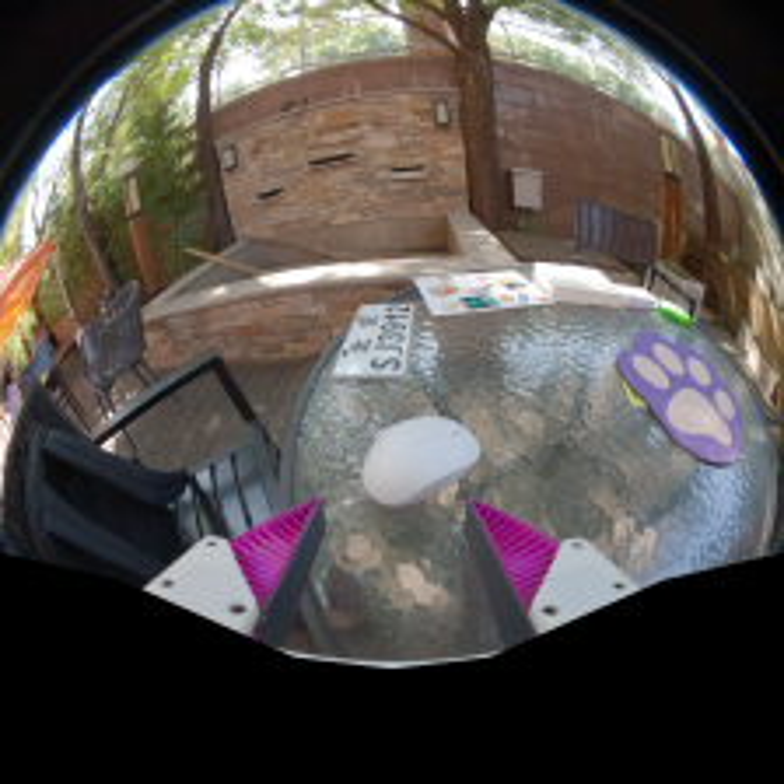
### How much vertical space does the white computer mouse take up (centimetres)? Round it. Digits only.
3

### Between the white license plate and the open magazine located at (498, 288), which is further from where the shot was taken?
open magazine

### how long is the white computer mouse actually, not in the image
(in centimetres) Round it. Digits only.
9

